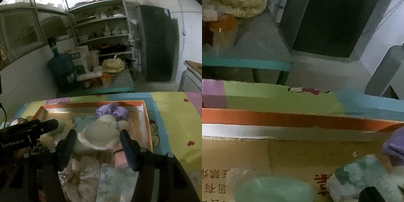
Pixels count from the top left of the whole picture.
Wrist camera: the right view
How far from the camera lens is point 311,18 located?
174.6 cm

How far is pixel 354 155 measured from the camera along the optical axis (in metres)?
0.214

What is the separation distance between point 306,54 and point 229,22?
1295mm

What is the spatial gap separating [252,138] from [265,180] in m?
0.061

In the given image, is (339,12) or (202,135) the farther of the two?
(339,12)

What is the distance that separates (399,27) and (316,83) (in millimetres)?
845

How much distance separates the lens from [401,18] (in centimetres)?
175.4

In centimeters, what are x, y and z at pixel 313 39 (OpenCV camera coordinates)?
(9.5, -50.2, 190.8)

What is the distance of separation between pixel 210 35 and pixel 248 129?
65.3 cm

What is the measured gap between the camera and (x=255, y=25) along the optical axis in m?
0.960

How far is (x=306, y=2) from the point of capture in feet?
5.425

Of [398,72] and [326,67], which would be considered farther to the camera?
[326,67]

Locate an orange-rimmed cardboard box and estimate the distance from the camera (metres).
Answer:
[245,119], 0.173 metres

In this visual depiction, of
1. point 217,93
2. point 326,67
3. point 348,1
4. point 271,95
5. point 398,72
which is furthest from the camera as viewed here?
point 326,67

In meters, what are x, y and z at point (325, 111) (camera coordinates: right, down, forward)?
(0.024, 0.011, 0.255)

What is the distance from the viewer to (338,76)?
1.926 metres

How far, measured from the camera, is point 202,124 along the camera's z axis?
0.163 metres

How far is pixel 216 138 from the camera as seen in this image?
0.174m
